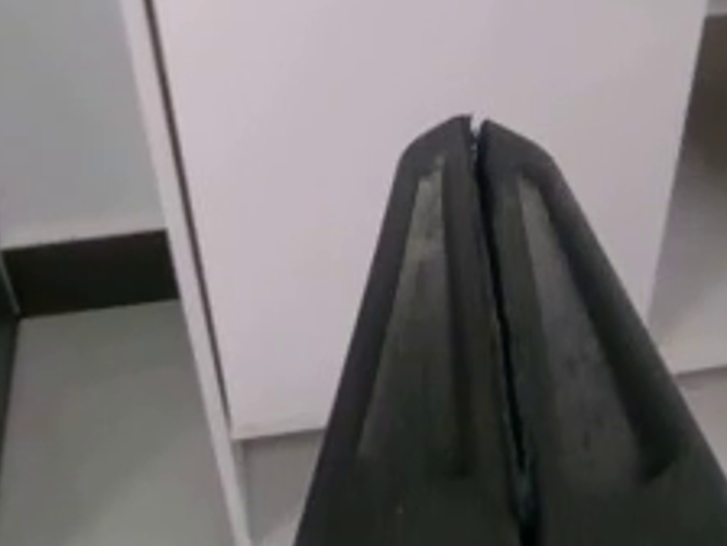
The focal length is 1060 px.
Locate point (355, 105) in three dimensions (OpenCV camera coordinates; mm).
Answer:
(-3, -76, 477)

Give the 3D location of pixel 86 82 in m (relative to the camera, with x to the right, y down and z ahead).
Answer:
(-0.200, -0.139, 0.766)

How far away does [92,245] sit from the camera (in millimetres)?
858

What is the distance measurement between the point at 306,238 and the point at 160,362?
0.358 metres

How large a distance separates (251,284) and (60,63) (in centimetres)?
30.3

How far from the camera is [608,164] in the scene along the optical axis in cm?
51.9

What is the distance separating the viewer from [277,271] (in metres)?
0.540

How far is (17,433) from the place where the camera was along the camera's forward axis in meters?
0.804

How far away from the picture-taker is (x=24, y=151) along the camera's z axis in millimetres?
797

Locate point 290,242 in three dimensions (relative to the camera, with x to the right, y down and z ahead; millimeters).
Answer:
(-35, -16, 528)

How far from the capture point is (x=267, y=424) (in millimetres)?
622

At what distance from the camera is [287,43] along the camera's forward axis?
17.70 inches

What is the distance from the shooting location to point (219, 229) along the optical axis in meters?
0.517

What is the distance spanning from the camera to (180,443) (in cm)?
79.1
